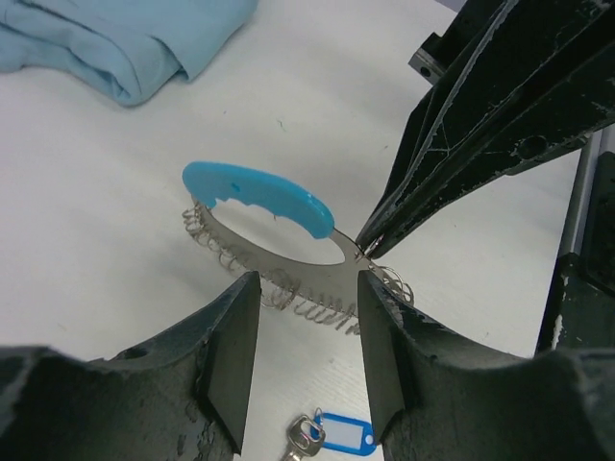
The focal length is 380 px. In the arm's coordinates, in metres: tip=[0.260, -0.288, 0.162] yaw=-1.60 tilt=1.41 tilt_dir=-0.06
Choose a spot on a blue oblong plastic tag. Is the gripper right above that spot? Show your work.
Blue oblong plastic tag: at (349, 436)
Where the gripper would land: (276, 355)
Error right in the picture: about 0.053 m
Error up in the picture: about -0.053 m
Picture right, in the arm's axes = (cos(yaw), sin(yaw)) = (cos(-1.60), sin(-1.60)) = (-0.029, -1.000)
Picture up, in the arm's axes = (-sin(yaw), cos(yaw)) = (1.000, -0.029)
Move = error right * picture right + error up * picture up = 0.053 * (-0.029, -1.000) + (-0.053) * (1.000, -0.029) = (-0.055, -0.051) m
Goal = tip + move = (0.260, -0.288) + (-0.055, -0.051) = (0.205, -0.339) m
Distance to move = sqrt((-0.055)^2 + (-0.051)^2) = 0.075 m
Lined up (within 0.02 m)? 0.075 >= 0.02, so no
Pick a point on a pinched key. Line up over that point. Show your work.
Pinched key: at (304, 446)
Where the gripper would land: (276, 355)
Error right in the picture: about 0.021 m
Error up in the picture: about -0.058 m
Picture right, in the arm's axes = (cos(yaw), sin(yaw)) = (cos(-1.60), sin(-1.60)) = (-0.029, -1.000)
Picture up, in the arm's axes = (-sin(yaw), cos(yaw)) = (1.000, -0.029)
Move = error right * picture right + error up * picture up = 0.021 * (-0.029, -1.000) + (-0.058) * (1.000, -0.029) = (-0.059, -0.019) m
Goal = tip + move = (0.260, -0.288) + (-0.059, -0.019) = (0.201, -0.307) m
Distance to move = sqrt((-0.059)^2 + (-0.019)^2) = 0.062 m
Lined up to begin with (within 0.02 m)? 0.062 >= 0.02, so no
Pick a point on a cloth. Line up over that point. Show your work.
Cloth: at (125, 47)
Where the gripper would land: (276, 355)
Error right in the picture: about -0.147 m
Error up in the picture: about 0.241 m
Picture right, in the arm's axes = (cos(yaw), sin(yaw)) = (cos(-1.60), sin(-1.60)) = (-0.029, -1.000)
Picture up, in the arm's axes = (-sin(yaw), cos(yaw)) = (1.000, -0.029)
Move = error right * picture right + error up * picture up = -0.147 * (-0.029, -1.000) + 0.241 * (1.000, -0.029) = (0.245, 0.140) m
Goal = tip + move = (0.260, -0.288) + (0.245, 0.140) = (0.505, -0.148) m
Distance to move = sqrt(0.245^2 + 0.140^2) = 0.282 m
Lined up to begin with (within 0.02 m)? 0.282 >= 0.02, so no
